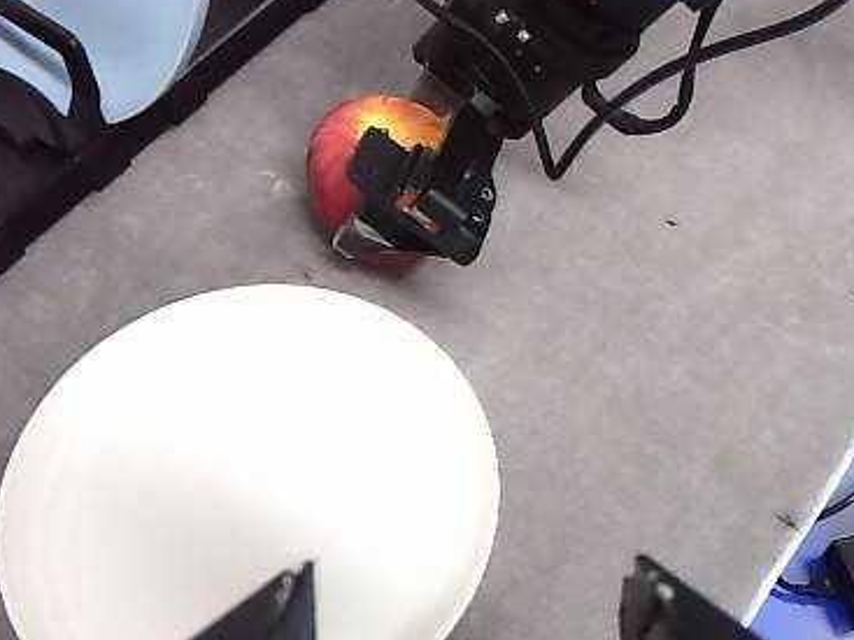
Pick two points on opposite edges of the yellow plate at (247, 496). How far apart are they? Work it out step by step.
Real span ≈ 20.4 cm
Edges: (2, 476), (497, 527)
Span in the image = √((497 − 2)² + (527 − 476)²) = 498 px
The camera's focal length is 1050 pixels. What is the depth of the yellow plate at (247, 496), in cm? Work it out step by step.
Depth = focal length × real span ÷ span in the image = 1050 × 20.4 ÷ 498 = 43.0 cm
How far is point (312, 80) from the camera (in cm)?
57.9
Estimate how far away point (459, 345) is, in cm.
49.4
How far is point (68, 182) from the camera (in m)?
0.52
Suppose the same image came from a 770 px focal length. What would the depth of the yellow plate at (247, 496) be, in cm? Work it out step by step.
Depth = focal length × real span ÷ span in the image = 770 × 20.4 ÷ 498 = 31.5 cm
